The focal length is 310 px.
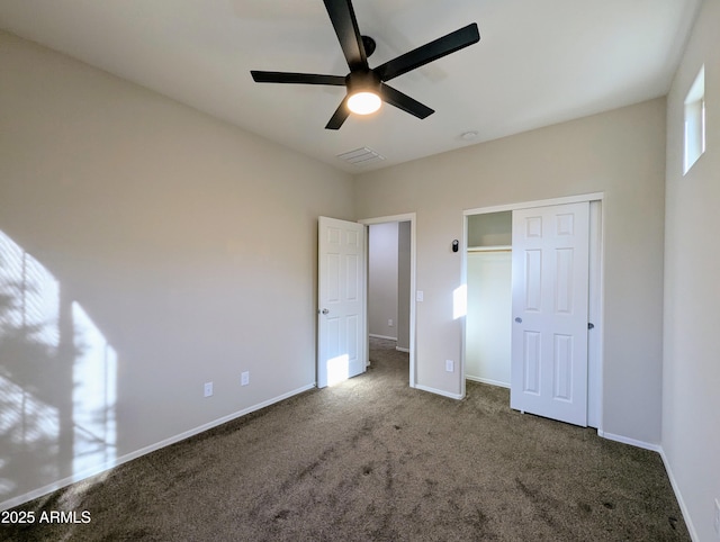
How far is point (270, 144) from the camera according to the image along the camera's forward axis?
3.31 metres

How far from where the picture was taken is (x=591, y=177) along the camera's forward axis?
2711 millimetres

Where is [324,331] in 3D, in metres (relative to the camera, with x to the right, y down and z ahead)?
(-0.43, 0.73, 3.77)

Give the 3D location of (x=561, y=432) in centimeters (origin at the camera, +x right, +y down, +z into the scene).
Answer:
(177, 141, 272)

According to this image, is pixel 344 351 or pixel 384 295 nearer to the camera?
pixel 344 351

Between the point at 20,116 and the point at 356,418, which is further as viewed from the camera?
the point at 356,418

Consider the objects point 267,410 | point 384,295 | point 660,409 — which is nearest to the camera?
point 660,409

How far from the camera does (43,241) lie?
1948mm

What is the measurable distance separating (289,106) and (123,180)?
4.56 ft

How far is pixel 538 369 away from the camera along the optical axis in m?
3.02

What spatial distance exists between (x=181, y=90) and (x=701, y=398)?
3827mm

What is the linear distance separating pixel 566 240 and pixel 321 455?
2818 mm

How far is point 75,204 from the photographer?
6.79 feet

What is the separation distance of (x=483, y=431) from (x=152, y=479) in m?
2.58

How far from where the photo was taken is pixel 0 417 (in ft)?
5.95

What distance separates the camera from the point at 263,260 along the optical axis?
324 cm

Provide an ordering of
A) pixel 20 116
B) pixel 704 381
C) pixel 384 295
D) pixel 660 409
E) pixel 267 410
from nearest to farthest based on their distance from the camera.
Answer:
pixel 704 381 → pixel 20 116 → pixel 660 409 → pixel 267 410 → pixel 384 295

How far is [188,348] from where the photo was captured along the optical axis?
8.67ft

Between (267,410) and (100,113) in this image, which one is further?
(267,410)

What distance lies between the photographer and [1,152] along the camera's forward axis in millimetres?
1817

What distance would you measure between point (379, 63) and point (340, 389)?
3.25 metres

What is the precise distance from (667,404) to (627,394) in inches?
12.0

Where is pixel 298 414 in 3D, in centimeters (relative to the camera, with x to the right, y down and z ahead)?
(-60, 141, 305)
